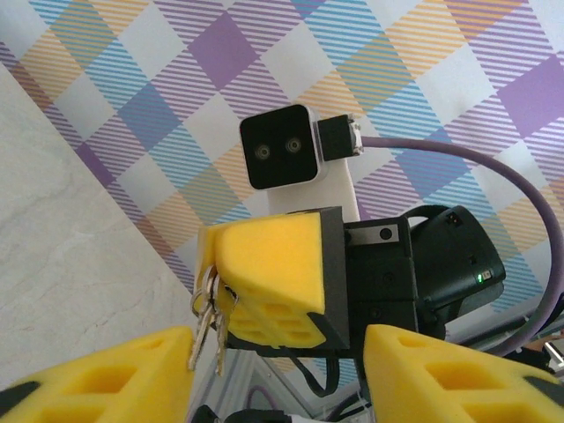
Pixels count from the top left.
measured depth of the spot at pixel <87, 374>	2.7 in.
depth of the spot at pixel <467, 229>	8.4 in.
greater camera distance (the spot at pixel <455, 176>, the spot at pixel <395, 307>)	The spot at pixel <455, 176>.
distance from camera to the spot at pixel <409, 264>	6.1 in.
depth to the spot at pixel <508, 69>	20.7 in.
